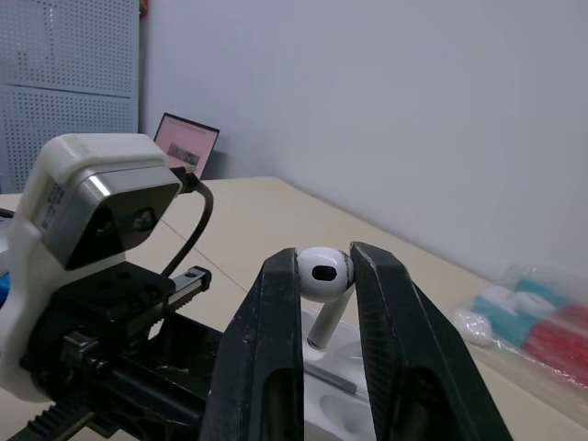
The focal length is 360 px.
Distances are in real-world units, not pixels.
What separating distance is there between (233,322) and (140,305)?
0.090 metres

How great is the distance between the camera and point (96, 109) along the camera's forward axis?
1.072m

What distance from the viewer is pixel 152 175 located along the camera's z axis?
0.430 ft

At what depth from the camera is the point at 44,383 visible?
0.448 feet

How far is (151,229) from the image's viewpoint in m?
0.153

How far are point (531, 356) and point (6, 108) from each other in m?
1.255

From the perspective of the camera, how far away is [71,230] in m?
0.119

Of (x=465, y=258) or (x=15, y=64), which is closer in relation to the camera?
(x=465, y=258)

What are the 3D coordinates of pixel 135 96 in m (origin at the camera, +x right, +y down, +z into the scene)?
(-0.511, -0.400, 1.137)

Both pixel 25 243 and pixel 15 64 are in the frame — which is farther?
pixel 15 64

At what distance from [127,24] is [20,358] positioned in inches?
46.40

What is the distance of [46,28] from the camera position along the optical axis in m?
0.943

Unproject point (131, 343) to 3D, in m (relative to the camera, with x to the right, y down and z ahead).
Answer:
(-0.064, 0.047, 0.139)

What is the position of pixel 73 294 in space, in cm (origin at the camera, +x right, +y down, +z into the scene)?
(-8.4, 2.7, 13.5)

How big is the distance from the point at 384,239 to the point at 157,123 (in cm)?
83.7

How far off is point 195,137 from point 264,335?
95.8 cm

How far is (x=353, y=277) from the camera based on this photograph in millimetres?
98

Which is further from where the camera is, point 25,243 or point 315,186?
point 315,186

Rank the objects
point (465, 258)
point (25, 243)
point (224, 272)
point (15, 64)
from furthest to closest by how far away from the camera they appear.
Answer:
point (15, 64) → point (465, 258) → point (224, 272) → point (25, 243)

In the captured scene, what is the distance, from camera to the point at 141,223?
0.469 ft

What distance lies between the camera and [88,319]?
0.131m

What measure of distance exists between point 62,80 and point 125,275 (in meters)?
1.111

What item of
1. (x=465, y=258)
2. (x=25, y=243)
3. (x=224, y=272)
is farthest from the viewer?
(x=465, y=258)
